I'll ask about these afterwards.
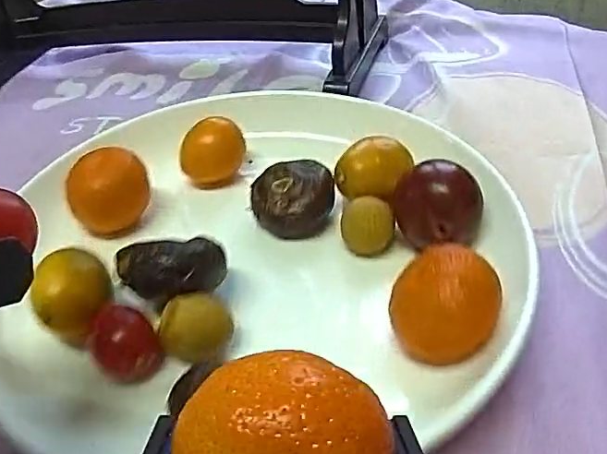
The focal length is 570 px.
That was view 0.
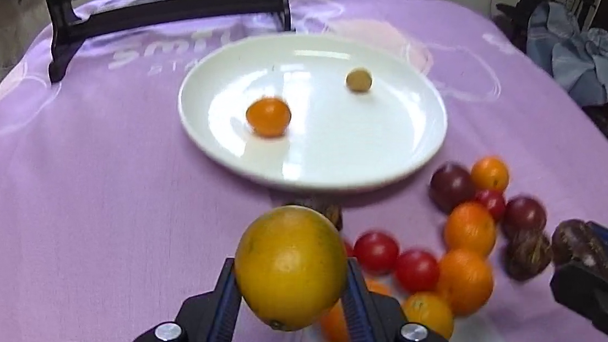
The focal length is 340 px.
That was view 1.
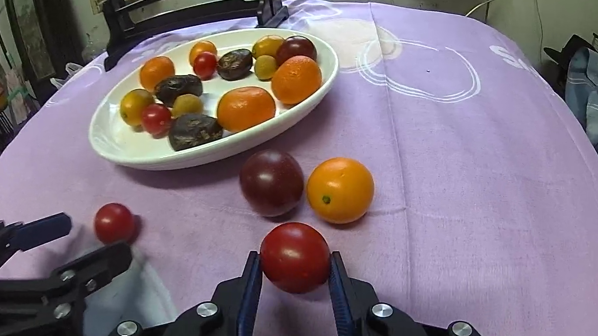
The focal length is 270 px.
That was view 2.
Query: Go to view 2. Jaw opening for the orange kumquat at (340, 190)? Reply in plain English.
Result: It's about 3.7cm across.
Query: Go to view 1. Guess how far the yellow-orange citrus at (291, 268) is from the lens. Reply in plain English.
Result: Looks like 9.7cm.
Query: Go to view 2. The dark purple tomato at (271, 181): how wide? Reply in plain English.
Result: Somewhere near 3.6cm.
